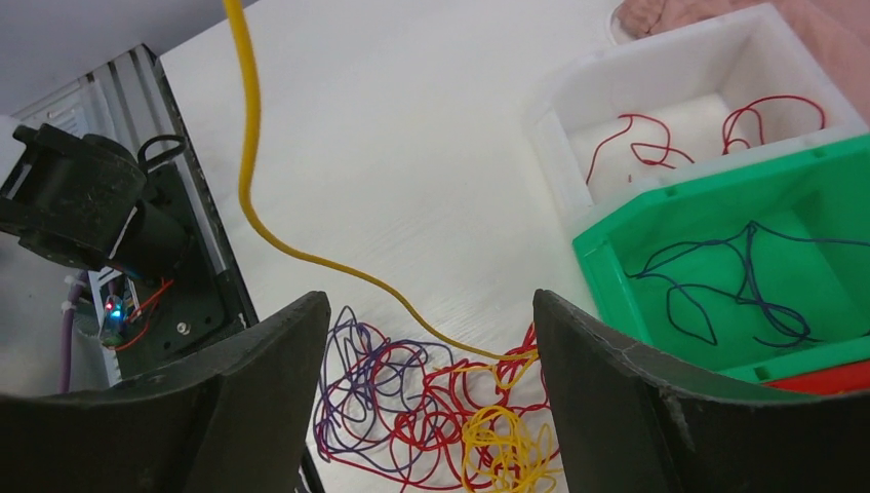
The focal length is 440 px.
- Left or right: where is the white bin @ (683,76) relative to the jaws?
- Right.
- The white bin @ (683,76) — depth? [cm]
- It's roughly 35 cm from the lens.
